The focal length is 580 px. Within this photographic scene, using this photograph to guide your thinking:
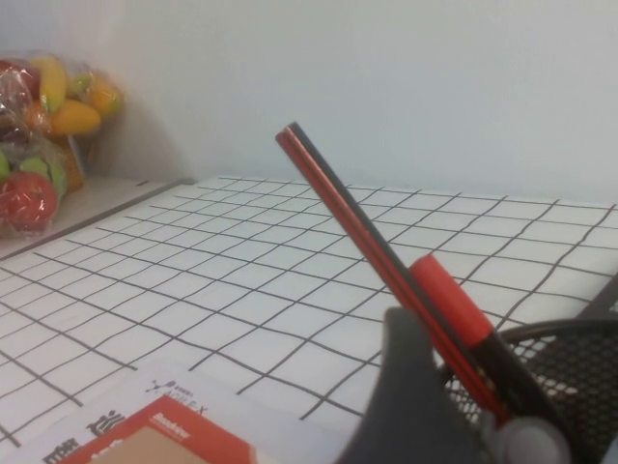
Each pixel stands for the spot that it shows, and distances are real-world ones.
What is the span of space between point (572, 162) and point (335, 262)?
8.94 inches

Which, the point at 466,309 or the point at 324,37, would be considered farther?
the point at 324,37

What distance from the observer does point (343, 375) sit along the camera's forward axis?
0.337 m

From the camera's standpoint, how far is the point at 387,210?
1.930 feet

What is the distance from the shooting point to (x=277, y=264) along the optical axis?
508 millimetres

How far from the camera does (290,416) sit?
31.0 centimetres

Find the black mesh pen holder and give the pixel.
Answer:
(570, 371)

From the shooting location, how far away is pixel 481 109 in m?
0.551

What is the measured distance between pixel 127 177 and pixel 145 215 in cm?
29.7

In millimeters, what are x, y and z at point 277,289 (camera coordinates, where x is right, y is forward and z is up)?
(-19, 462, -41)

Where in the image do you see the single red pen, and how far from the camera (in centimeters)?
[386, 261], 15.2 centimeters

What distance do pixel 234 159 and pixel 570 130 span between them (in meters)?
0.445

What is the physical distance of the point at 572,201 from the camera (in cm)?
51.8

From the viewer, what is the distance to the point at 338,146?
0.679 meters

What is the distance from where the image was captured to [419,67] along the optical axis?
57.4 cm

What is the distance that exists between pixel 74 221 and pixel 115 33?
29.9 cm

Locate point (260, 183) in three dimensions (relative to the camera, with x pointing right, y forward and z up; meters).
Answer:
(-0.055, 0.780, 0.074)

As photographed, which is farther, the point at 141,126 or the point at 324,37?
the point at 141,126

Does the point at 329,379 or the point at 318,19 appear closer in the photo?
the point at 329,379
